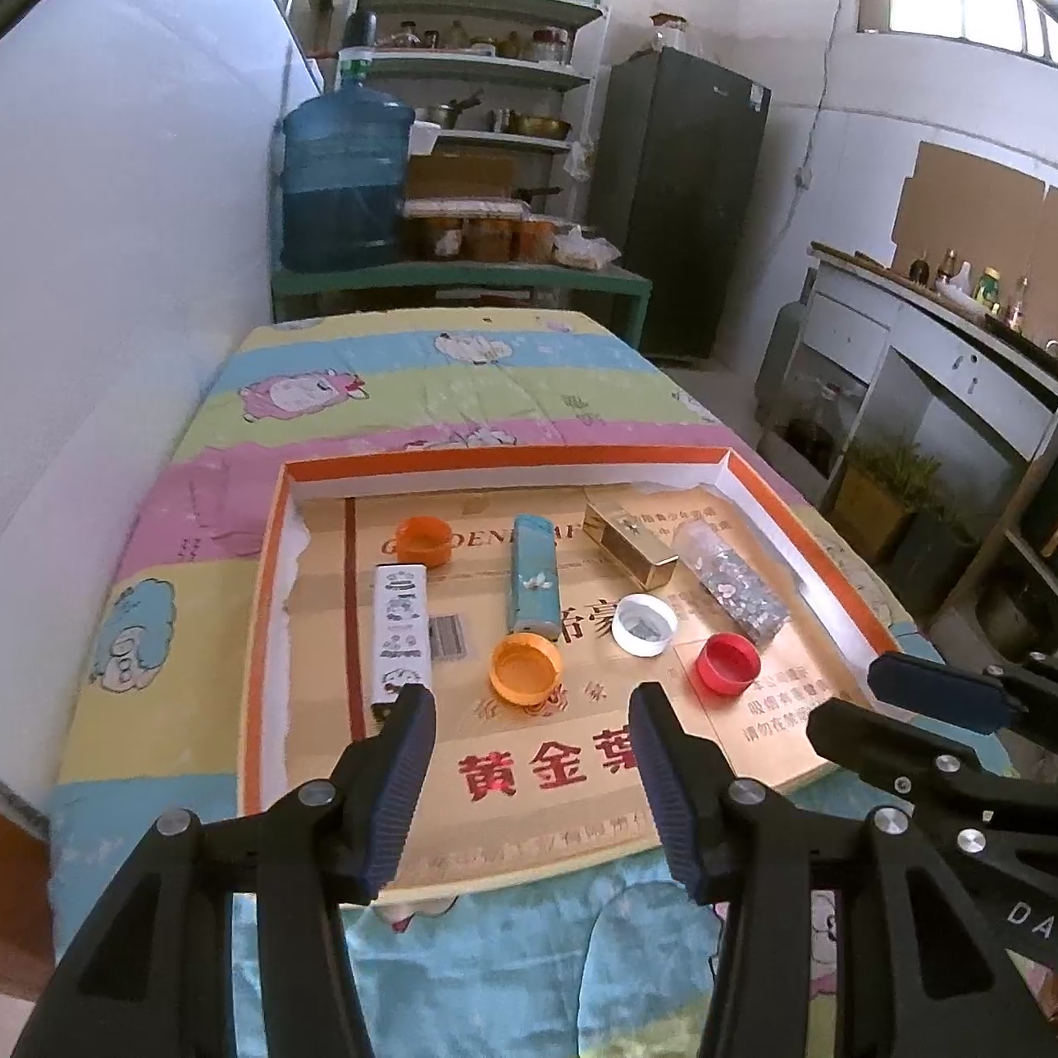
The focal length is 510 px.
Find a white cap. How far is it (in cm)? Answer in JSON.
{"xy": [646, 622], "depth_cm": 23.2}
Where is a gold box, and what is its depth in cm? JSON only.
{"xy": [628, 542], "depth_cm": 26.4}
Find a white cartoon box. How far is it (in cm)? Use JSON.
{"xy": [403, 628], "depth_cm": 20.8}
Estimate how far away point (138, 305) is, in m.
0.251
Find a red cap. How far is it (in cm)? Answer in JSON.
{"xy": [727, 665], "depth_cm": 22.5}
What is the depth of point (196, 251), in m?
0.354
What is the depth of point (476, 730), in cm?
19.2
